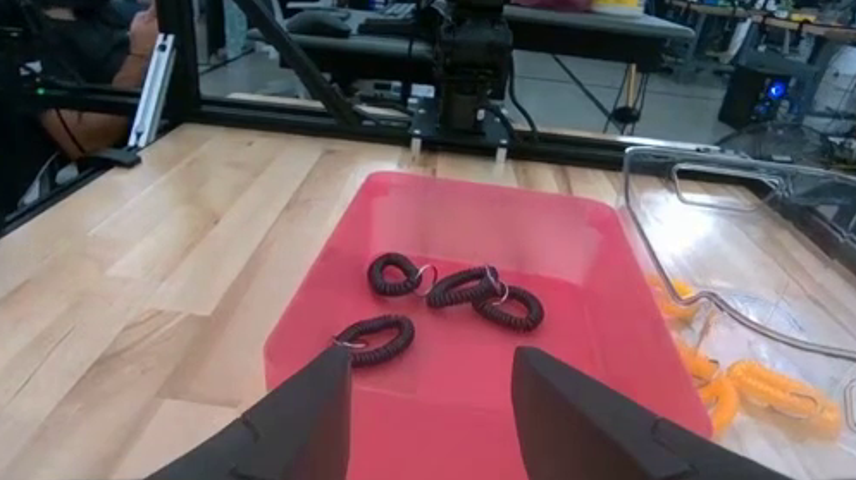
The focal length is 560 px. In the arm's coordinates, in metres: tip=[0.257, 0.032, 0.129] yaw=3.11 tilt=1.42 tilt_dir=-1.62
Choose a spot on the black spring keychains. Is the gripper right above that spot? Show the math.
Black spring keychains: pixel (462, 284)
Going straight down, the gripper lands: below the picture
Error right in the picture ≈ 0.057 m
Error up in the picture ≈ 0.268 m
Picture right, in the arm's axes = (cos(yaw), sin(yaw)) = (cos(3.11), sin(3.11)) = (-1.000, 0.032)
Picture up, in the arm's axes = (-sin(yaw), cos(yaw)) = (-0.032, -1.000)
Move = error right × picture right + error up × picture up = 0.057 × (-1.000, 0.032) + 0.268 × (-0.032, -1.000) = (-0.066, -0.266) m
Target = tip + move = (0.257, 0.032) + (-0.066, -0.266) = (0.191, -0.234) m
Length of the move = √((-0.066)² + (-0.266)²) = 0.274 m
Lined up (within 0.02 m)? 0.274 ≥ 0.02, so no
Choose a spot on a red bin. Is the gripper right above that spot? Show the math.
Red bin: pixel (529, 236)
Going straight down, the gripper lands: below the picture
Error right in the picture ≈ 0.113 m
Error up in the picture ≈ 0.315 m
Picture right, in the arm's axes = (cos(yaw), sin(yaw)) = (cos(3.11), sin(3.11)) = (-1.000, 0.032)
Picture up, in the arm's axes = (-sin(yaw), cos(yaw)) = (-0.032, -1.000)
Move = error right × picture right + error up × picture up = 0.113 × (-1.000, 0.032) + 0.315 × (-0.032, -1.000) = (-0.123, -0.311) m
Target = tip + move = (0.257, 0.032) + (-0.123, -0.311) = (0.134, -0.279) m
Length of the move = √((-0.123)² + (-0.311)²) = 0.334 m
Lined up (within 0.02 m)? 0.334 ≥ 0.02, so no
